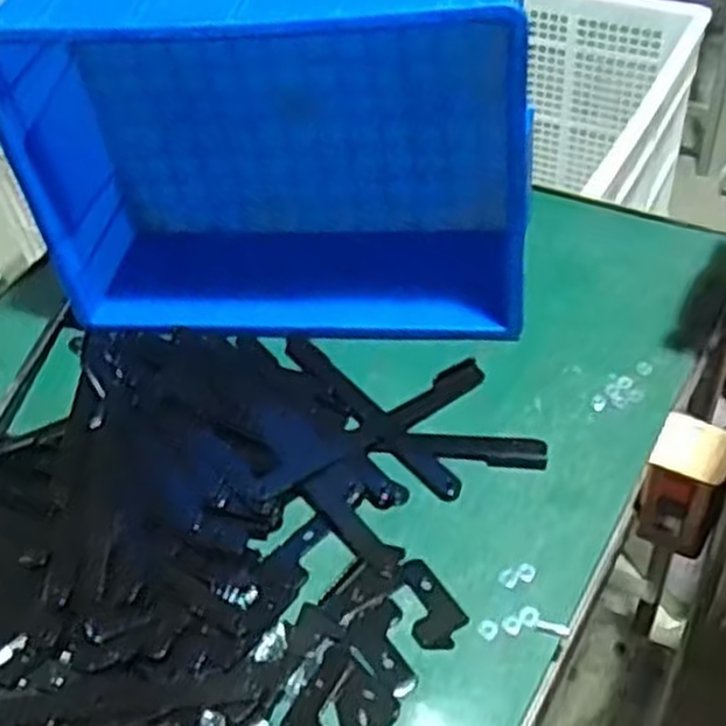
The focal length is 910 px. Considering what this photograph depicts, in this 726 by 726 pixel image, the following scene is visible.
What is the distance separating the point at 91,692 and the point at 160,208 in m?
0.47

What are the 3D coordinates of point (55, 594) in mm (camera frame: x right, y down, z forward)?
(-207, 156, 617)

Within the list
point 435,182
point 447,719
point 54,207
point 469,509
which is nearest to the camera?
point 447,719

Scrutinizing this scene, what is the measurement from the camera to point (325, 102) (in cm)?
77.1

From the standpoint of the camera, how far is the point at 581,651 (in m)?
1.18

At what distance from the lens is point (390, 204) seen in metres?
0.84

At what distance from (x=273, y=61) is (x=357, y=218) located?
0.17 meters

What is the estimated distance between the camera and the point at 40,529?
655 mm

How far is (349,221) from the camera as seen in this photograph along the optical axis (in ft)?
2.82

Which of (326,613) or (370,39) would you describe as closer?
(326,613)

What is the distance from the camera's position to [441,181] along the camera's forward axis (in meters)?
0.81

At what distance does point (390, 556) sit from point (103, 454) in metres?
0.23

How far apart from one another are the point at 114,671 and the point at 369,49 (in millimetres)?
497

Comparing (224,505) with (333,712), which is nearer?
(333,712)

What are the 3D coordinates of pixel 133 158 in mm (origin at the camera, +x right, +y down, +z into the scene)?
(-212, -189, 839)

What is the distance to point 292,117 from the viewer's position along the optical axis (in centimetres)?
78.6

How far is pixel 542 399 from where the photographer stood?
717 millimetres

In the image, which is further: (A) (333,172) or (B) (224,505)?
(A) (333,172)

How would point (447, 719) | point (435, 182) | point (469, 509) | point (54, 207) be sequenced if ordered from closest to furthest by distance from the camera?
point (447, 719) < point (469, 509) < point (54, 207) < point (435, 182)

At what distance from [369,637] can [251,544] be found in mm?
110

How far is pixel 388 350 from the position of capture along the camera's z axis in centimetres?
77.5

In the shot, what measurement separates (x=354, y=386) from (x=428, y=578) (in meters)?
0.18

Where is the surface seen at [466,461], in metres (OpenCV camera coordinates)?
(0.077, 0.074, 0.685)
